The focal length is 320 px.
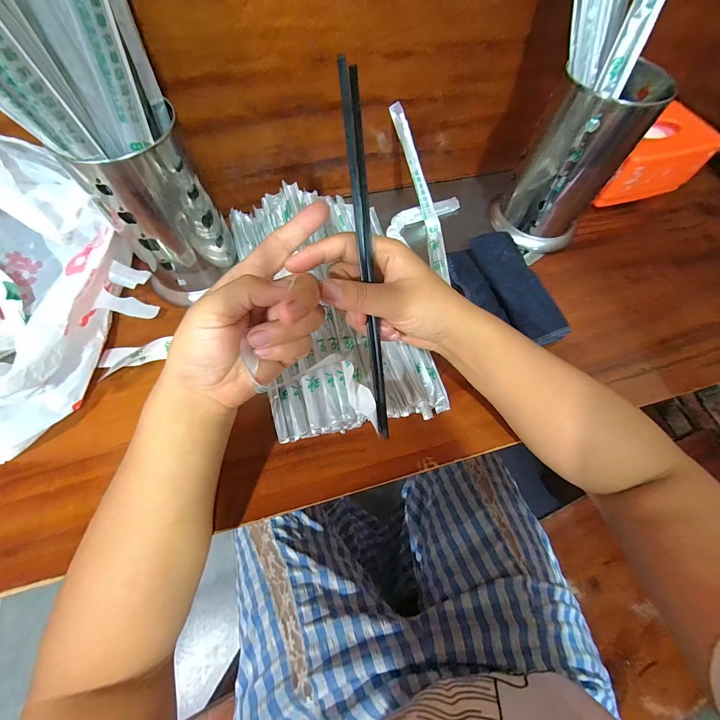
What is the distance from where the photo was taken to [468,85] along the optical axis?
372 mm

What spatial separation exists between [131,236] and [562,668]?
657 mm

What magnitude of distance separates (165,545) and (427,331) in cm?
24.3

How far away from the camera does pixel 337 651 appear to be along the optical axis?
384mm

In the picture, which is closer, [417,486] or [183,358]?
[183,358]

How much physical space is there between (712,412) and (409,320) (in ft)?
2.97

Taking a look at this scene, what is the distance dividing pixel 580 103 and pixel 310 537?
0.63m

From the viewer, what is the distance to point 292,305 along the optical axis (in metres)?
0.19

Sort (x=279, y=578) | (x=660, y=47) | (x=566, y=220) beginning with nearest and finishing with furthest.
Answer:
1. (x=566, y=220)
2. (x=279, y=578)
3. (x=660, y=47)

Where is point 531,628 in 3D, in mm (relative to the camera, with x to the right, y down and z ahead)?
(208, 327, 385)

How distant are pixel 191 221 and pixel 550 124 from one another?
0.39m

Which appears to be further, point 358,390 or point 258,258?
point 358,390

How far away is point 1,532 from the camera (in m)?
0.27

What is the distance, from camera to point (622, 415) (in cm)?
27.4

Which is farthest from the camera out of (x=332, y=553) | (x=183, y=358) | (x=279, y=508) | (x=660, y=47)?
(x=660, y=47)

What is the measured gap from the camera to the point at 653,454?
26.5 cm

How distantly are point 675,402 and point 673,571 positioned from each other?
0.79 meters

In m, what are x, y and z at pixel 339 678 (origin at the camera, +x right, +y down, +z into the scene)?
(-0.023, 0.366, 0.363)

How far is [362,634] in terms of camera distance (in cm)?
39.5

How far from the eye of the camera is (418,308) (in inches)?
9.26

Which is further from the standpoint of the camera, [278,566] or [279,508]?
[278,566]

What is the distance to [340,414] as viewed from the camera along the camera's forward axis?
0.963ft

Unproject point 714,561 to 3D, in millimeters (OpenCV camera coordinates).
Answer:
(235, 133, 210)
